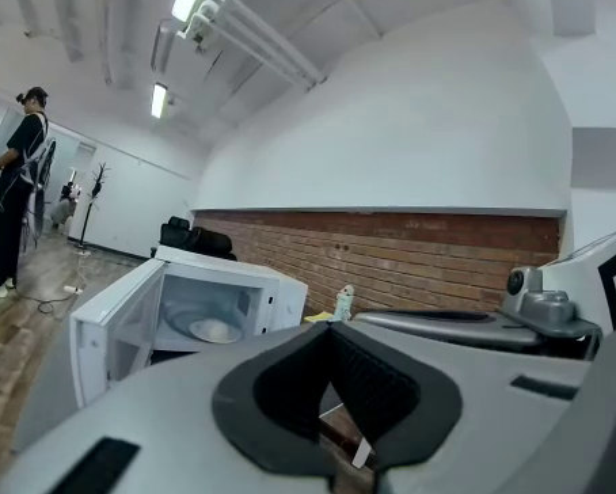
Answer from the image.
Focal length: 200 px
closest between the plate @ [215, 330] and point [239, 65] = the plate @ [215, 330]
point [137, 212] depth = 367 centimetres
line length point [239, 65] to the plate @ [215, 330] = 300 centimetres
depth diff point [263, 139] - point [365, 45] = 97 centimetres
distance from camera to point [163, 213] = 406 centimetres
